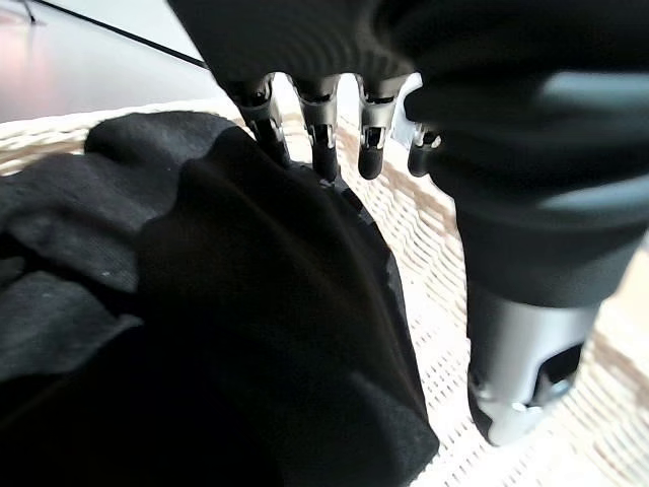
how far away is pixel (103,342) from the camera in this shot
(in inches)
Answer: The camera is 3.5 inches from pixel (103,342).
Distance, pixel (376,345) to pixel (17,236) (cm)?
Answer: The distance is about 11.7 centimeters.
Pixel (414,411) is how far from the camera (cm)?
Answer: 9.4 centimeters or so.
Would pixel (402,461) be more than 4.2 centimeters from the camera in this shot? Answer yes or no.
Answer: yes
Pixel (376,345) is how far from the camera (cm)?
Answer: 10.1 centimeters, roughly.
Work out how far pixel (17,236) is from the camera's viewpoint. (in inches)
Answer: Estimated at 3.9 inches.
